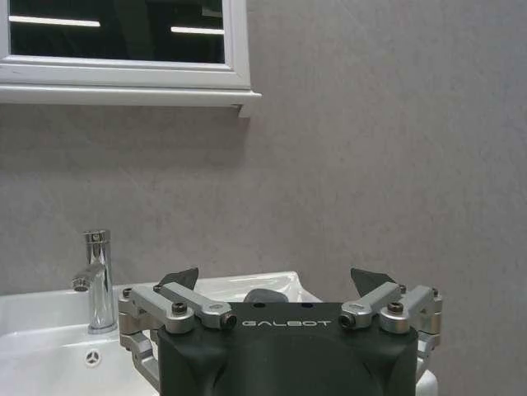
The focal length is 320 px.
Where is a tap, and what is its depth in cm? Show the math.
Location: (100, 267)
Endpoints: (88, 231), (96, 333)
Span in the image = sqrt((96 - 88)**2 + (333 - 231)**2) = 102 px
Real span ~ 19.1 cm
Distance = focal length * real span / span in the image = 320 * 19.1 / 102 = 59.9 cm
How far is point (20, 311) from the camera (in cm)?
61.2
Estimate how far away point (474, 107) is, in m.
0.878
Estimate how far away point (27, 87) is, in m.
0.556
